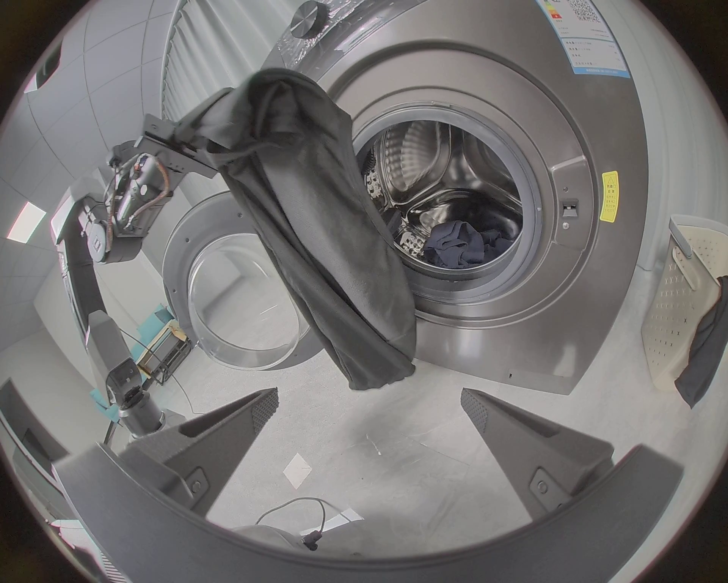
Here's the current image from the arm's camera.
1. What's the range from the camera to pixel (465,289)?
33.1 centimetres
2. What's the range from the camera to pixel (529,194)?
16.1 centimetres
3. What's the range from the camera to pixel (316,360)?
84.4 centimetres
4. What's the range from the camera to pixel (490,360)?
39.3 centimetres
5. What's the range from the camera to pixel (239,223)?
32.6 centimetres
6. What's the range from the camera to pixel (396,415)?
50.6 centimetres
